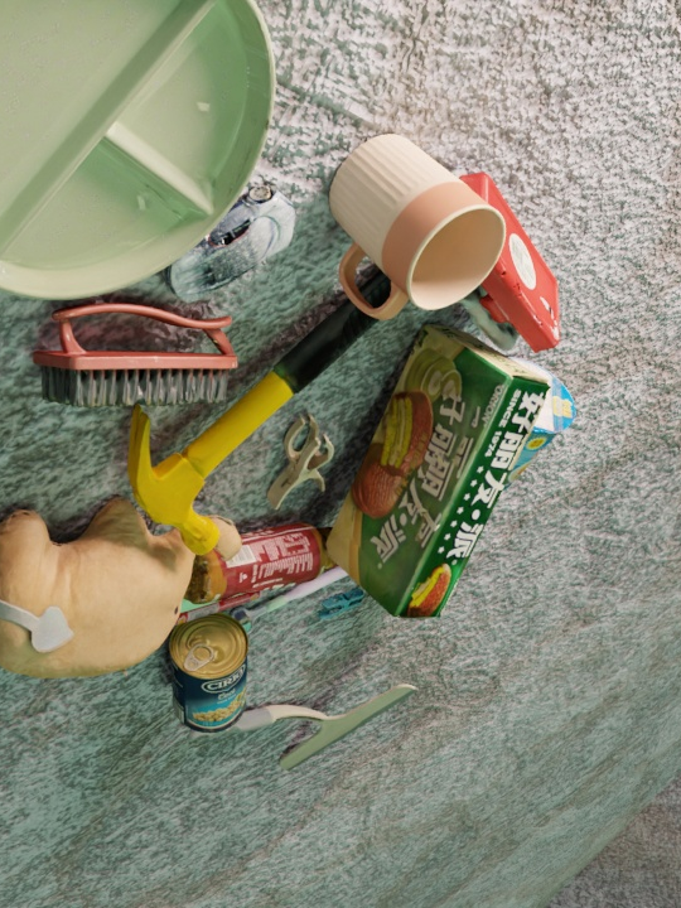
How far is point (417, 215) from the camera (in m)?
0.785
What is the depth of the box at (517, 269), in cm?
94.6
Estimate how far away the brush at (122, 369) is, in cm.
80.1
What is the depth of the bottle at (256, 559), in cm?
106.6
